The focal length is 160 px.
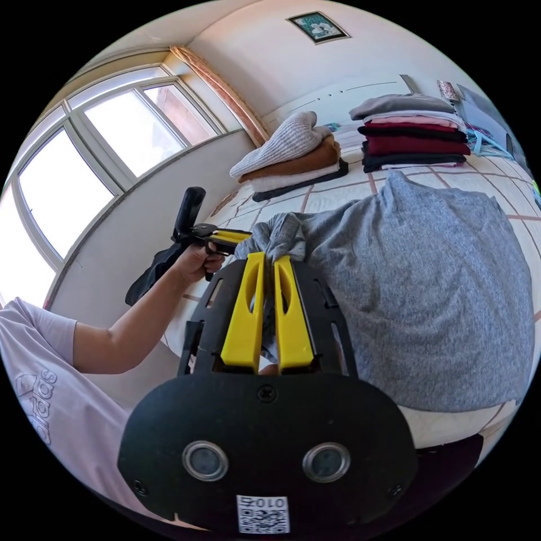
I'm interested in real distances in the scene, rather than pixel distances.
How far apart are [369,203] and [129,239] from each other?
1.19 metres

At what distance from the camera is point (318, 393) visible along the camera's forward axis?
45 mm

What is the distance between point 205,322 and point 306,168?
0.57 meters

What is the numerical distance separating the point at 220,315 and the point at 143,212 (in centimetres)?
117.3

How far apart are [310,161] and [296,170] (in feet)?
0.20

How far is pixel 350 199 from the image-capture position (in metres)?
0.35

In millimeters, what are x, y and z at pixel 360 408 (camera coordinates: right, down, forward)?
(32, 46, 39)

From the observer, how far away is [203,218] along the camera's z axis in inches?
44.16

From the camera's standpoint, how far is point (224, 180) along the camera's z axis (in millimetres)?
1241

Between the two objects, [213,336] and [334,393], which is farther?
[213,336]

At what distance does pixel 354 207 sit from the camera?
0.900ft

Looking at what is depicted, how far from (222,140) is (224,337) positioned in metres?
1.82

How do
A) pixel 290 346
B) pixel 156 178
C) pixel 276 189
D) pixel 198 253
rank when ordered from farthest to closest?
1. pixel 156 178
2. pixel 276 189
3. pixel 198 253
4. pixel 290 346

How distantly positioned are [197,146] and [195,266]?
4.644 ft

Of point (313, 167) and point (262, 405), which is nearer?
point (262, 405)

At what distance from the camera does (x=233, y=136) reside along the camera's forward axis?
1.27 m

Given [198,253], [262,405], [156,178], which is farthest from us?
[156,178]

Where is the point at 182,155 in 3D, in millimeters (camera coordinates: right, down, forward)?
(-710, -971, 932)

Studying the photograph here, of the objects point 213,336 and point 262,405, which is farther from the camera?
point 213,336

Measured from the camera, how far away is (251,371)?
0.06 meters

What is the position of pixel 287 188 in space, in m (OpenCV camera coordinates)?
(0.063, -0.341, 0.554)

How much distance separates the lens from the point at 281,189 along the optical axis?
22.33 inches

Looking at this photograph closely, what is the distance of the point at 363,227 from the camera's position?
0.25 m
